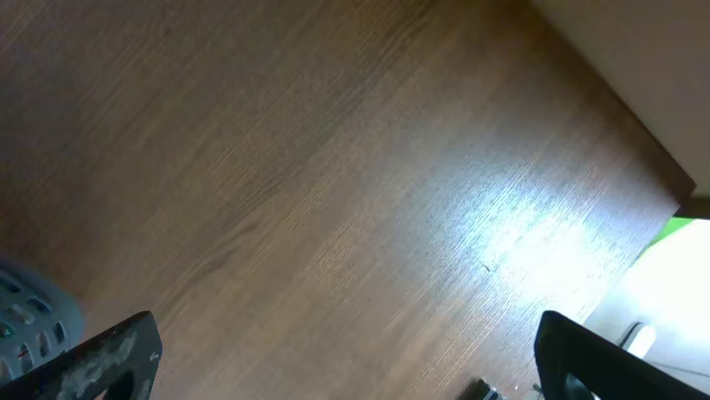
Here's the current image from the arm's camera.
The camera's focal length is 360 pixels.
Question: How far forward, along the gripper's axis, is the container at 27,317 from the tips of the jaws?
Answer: Still 14.2 centimeters.

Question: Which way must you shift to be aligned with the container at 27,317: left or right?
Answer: Easy: left.

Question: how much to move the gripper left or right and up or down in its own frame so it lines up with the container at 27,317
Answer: Shift 25.5 centimeters left and 12.9 centimeters down.

